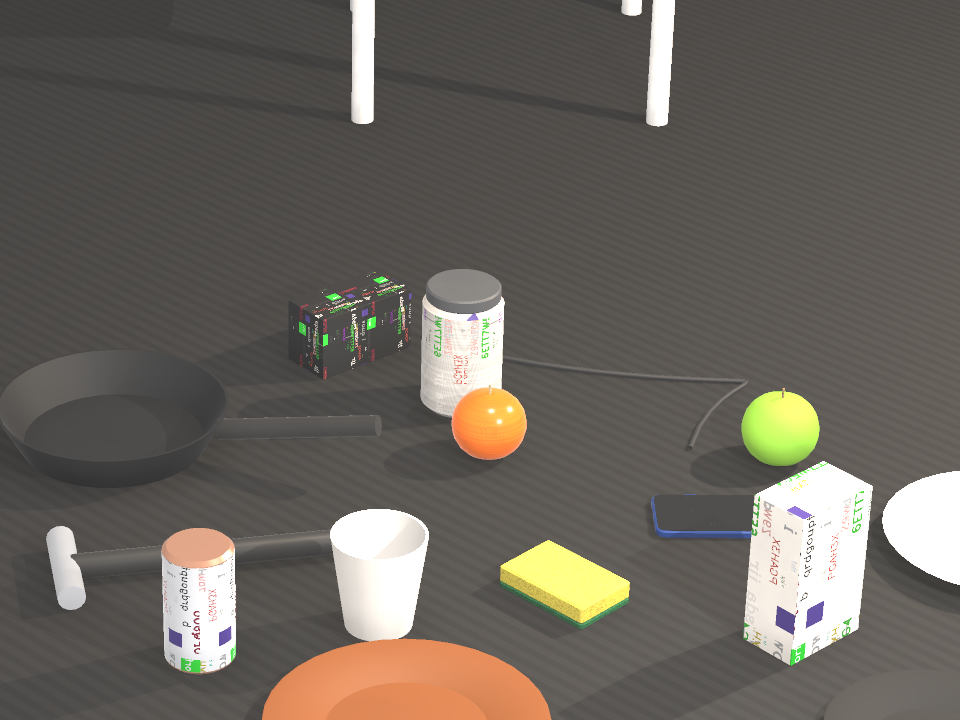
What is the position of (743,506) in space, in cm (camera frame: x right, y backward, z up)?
(26.6, -306.0, -14.8)

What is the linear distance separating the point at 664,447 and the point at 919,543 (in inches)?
12.23

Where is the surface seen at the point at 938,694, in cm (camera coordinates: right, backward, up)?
(41.9, -277.2, -30.5)

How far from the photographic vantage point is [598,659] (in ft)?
9.269

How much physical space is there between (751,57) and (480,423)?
118.2 centimetres

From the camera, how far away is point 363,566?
2789 millimetres

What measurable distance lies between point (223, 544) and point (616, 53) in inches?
60.69

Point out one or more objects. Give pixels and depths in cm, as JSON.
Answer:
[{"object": "sponge", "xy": [564, 584], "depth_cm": 289.2}, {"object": "hammer", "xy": [149, 558], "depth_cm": 292.1}]

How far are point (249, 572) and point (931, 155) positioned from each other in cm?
129.5

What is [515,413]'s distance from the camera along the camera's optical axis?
3114 millimetres

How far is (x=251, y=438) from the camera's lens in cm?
310.6

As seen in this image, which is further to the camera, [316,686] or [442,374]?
[442,374]

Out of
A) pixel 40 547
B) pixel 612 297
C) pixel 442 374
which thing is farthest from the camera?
pixel 612 297

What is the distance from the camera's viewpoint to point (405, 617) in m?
2.838

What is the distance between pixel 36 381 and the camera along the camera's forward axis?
3.200 metres

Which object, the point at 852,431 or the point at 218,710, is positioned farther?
the point at 852,431

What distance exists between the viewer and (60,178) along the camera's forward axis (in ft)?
12.207

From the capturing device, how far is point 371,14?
3823 mm
